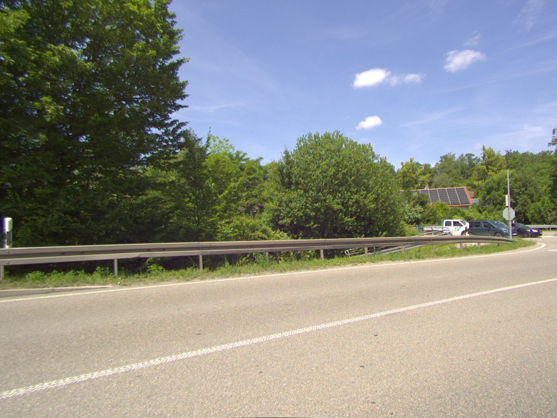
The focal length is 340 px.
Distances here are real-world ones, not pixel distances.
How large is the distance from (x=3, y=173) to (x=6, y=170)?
9 centimetres

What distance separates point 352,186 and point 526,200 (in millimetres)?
50491

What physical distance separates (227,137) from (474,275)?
3182 centimetres

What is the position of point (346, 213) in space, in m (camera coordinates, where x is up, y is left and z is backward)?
(-0.26, -4.24, -21.27)

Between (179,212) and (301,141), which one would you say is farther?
(301,141)

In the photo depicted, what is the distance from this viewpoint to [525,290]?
22.9 ft

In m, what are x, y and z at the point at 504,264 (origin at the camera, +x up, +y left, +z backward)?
(-1.62, -6.92, -10.53)

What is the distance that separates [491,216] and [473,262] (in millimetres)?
46502

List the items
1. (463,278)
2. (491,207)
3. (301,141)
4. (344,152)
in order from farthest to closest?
(491,207)
(301,141)
(344,152)
(463,278)

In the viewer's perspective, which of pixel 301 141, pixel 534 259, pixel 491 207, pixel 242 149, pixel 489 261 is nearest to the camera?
pixel 489 261

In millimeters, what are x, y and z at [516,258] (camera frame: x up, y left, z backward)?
(-1665, -8275, -12001)

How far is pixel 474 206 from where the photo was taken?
201ft

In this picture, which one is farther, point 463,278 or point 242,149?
point 242,149

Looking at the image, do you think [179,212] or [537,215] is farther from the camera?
[537,215]

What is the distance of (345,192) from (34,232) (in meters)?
15.7

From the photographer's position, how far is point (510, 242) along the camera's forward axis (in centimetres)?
1718

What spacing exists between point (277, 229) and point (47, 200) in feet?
46.7

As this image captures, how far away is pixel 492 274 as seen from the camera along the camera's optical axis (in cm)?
868

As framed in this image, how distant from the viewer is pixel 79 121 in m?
9.65

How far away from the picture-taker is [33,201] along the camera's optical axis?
33.2 feet

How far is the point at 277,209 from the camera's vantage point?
976 inches

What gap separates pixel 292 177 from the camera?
21.3 m

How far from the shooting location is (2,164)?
8491 mm
